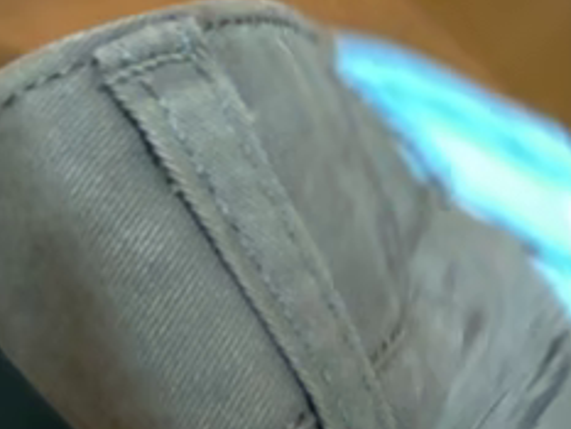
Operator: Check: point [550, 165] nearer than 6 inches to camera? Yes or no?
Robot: No.
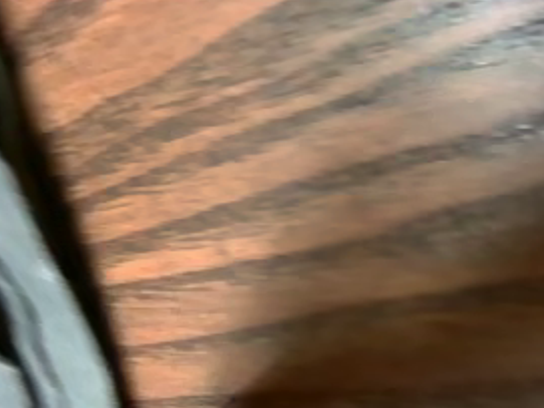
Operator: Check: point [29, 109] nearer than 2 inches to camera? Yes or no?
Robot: No.
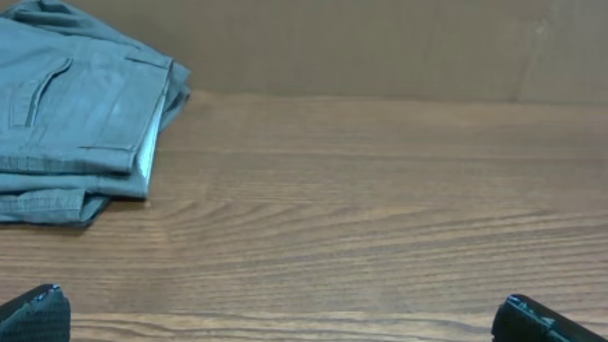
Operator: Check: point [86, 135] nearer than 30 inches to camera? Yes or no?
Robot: Yes.
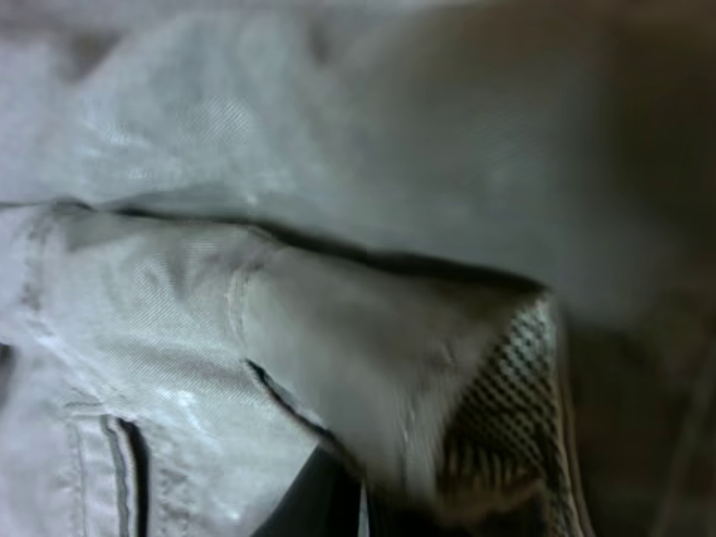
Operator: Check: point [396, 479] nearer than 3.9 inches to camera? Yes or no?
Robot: Yes.
